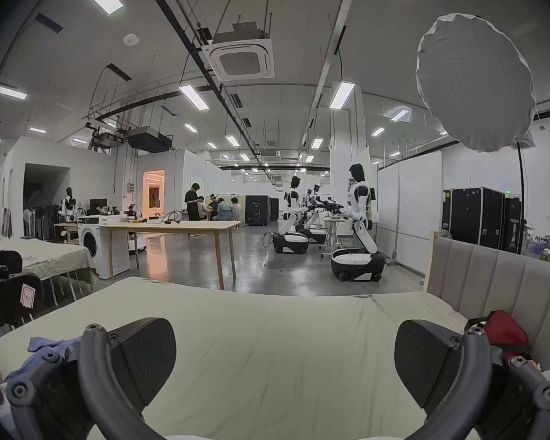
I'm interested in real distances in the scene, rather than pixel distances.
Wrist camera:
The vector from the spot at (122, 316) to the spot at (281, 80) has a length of 6.76 metres.
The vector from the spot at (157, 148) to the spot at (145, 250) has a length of 4.29 metres.
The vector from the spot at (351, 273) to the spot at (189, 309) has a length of 2.01 metres.
